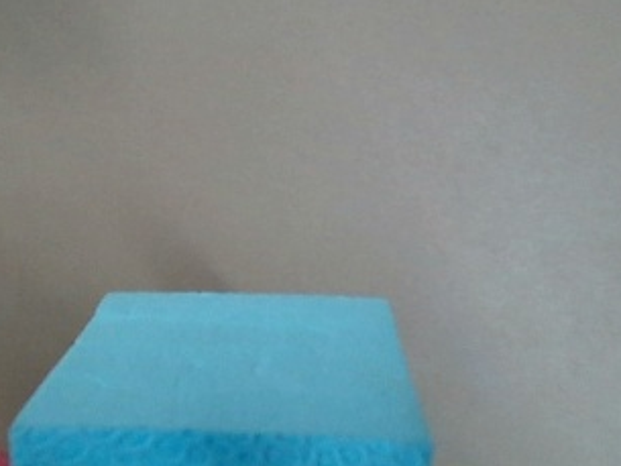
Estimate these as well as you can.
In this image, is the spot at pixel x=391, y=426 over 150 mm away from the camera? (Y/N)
N
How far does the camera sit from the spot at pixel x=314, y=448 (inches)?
roughly 4.2 in
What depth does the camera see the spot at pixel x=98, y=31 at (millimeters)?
roughly 408 mm
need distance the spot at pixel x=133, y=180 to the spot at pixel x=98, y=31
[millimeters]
roughly 83 mm
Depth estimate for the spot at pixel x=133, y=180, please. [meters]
roughly 0.435 m
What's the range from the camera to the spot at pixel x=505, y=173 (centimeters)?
roughly 45.0 cm
